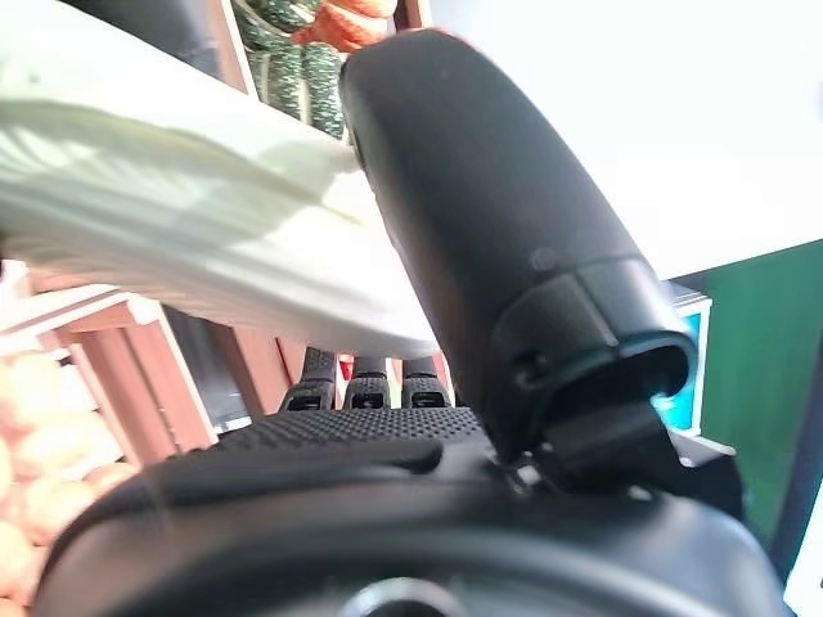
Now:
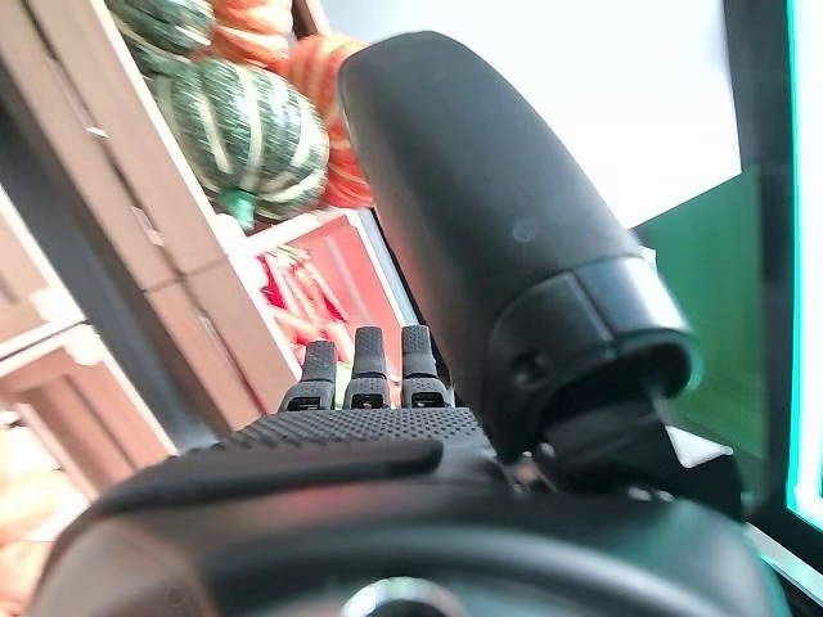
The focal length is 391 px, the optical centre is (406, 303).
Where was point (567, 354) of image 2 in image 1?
on the gripper
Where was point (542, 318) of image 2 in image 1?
on the gripper
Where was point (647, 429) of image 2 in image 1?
on the gripper
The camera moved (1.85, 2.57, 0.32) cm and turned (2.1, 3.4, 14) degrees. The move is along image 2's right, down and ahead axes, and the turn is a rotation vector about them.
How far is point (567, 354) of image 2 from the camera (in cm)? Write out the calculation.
Same point in image 1: it moves with the camera, so can't triangulate
Depth by eye ≈ 5.1 cm
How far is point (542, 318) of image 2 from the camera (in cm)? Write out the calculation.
Same point in image 1: it moves with the camera, so can't triangulate
Depth by eye ≈ 5.3 cm
